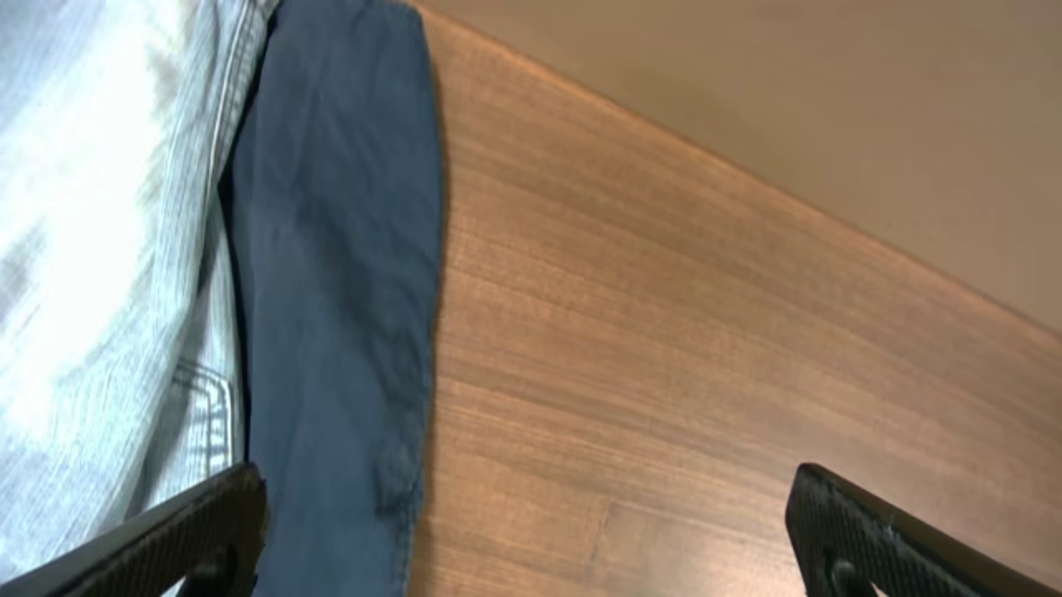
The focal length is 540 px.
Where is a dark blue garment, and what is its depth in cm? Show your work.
Position in the image: (334, 193)
Edges: (238, 298), (437, 298)
Size in the image = 437 - 238 = 199 px
True size ≈ 10.4 cm
Depth = focal length * true size / size in the image = 540 * 10.4 / 199 = 28.2 cm
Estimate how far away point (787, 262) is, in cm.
43.3
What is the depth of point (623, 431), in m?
0.355
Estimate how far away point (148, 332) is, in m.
0.226
